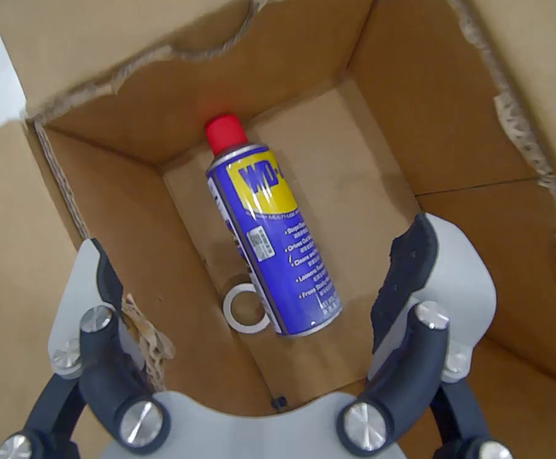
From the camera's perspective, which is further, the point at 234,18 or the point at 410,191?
the point at 410,191

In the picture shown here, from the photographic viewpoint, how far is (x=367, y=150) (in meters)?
0.292

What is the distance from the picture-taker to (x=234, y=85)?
21.7cm

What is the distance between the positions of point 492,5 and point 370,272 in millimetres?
224

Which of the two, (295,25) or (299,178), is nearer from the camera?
(295,25)

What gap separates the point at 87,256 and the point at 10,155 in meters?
0.102

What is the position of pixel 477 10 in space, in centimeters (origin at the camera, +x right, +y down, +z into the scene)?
(9.8, -10.7, 13.5)

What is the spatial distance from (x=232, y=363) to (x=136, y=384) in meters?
0.206

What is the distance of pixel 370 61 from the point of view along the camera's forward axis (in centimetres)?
24.0

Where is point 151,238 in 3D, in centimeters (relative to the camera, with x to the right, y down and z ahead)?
(-9.8, 0.6, 22.5)

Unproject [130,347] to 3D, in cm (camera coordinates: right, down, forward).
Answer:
(-4.3, 3.4, 8.4)

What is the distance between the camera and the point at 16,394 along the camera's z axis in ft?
0.487

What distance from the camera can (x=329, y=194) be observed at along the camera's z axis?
0.971ft

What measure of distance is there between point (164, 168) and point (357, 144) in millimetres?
198

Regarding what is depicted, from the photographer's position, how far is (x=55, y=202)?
14.7cm

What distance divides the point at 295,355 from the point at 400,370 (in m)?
0.255

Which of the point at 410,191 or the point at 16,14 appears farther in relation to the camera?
the point at 410,191

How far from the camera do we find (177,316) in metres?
0.207

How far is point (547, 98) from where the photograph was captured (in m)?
0.133

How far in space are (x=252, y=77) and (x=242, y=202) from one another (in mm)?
95

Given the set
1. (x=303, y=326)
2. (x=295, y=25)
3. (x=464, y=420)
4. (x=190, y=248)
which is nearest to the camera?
(x=464, y=420)

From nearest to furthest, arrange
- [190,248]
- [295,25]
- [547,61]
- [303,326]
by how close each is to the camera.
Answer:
1. [547,61]
2. [295,25]
3. [303,326]
4. [190,248]

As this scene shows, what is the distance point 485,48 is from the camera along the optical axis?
0.138m
